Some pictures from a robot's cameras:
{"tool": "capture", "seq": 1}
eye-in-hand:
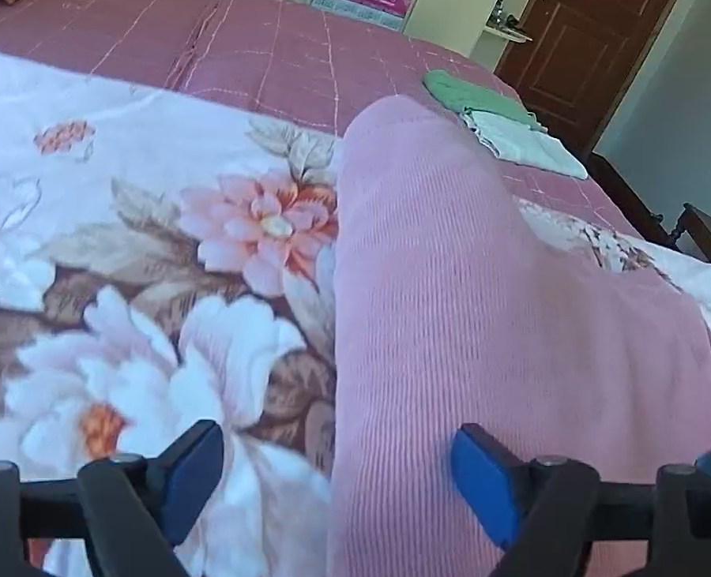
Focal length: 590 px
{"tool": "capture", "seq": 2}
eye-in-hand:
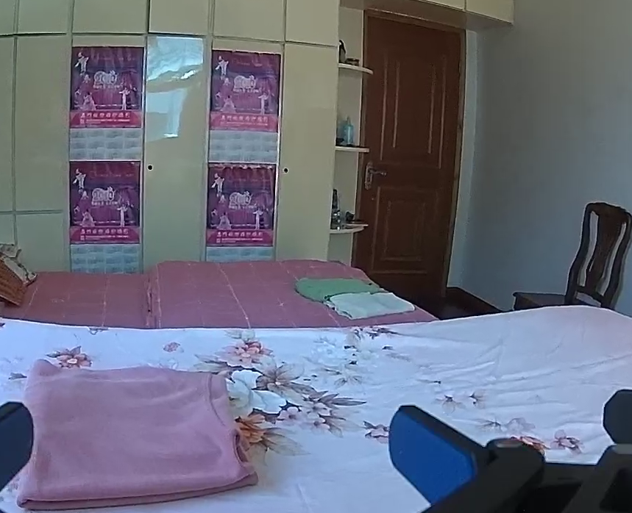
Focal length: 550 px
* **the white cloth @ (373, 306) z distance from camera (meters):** 1.95
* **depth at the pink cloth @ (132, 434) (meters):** 0.57
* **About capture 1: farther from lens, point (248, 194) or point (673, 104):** point (673, 104)
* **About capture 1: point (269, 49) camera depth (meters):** 1.23
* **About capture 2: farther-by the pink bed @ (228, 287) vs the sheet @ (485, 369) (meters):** 1.22
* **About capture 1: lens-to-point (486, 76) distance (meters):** 1.75
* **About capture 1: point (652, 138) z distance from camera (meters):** 2.93
